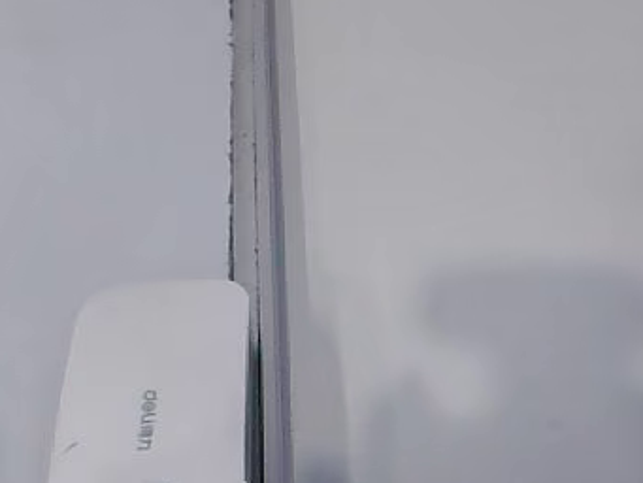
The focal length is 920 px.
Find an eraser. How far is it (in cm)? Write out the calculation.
Position in the image: (149, 444)
Opposite edges: (51, 453), (248, 458)
Apparent span = √((248 - 51)² + (458 - 453)²) = 197 px
True span ≈ 6.3 cm
Distance = focal length · true span / apparent span = 920 · 6.3 / 197 = 29.4 cm
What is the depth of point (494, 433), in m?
0.351
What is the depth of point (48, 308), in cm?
37.1
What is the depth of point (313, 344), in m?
0.372
